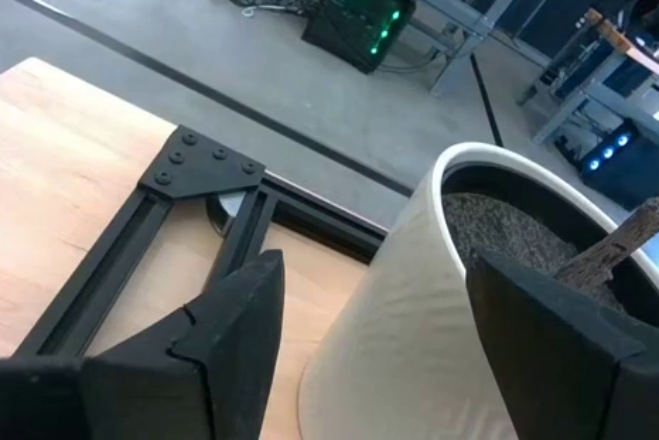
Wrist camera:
the plant pot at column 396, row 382 left or right of hand - Right
the plant pot distance along gripper axis - 23 millimetres
gripper-frame vertical shift to the plant pot - 56 millimetres down
